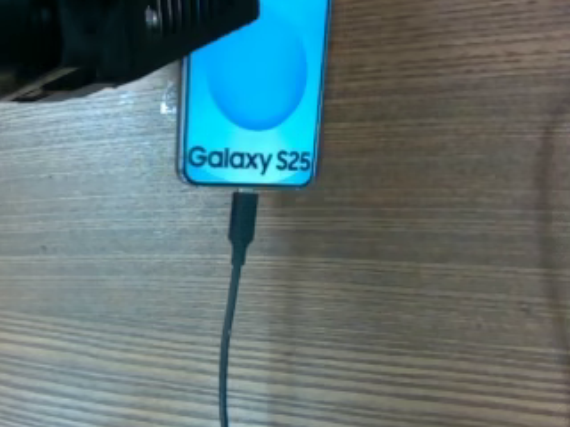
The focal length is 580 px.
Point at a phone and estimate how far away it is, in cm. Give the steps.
Position in the image: (255, 73)
Edges: (185, 74), (323, 86)
Apparent size = √((323 − 185)² + (86 − 74)²) = 139 px
Real size ≈ 6.3 cm
Depth = focal length × real size ÷ apparent size = 580 × 6.3 ÷ 139 = 26.3 cm
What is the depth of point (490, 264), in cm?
25.8
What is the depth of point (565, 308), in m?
0.250
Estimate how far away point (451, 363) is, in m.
0.274
